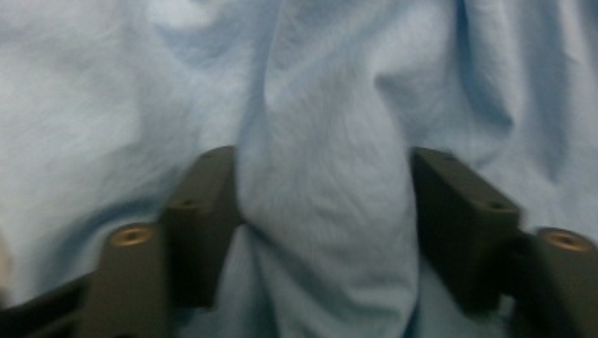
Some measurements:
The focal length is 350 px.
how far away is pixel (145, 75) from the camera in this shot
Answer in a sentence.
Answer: It's about 0.088 metres away.
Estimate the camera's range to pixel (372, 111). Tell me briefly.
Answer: 0.086 metres.
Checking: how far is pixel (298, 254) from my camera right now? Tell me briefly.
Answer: 0.086 metres.
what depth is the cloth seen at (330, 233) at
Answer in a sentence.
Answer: I'd estimate 0.084 metres.
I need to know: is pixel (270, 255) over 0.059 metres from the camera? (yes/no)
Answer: Yes
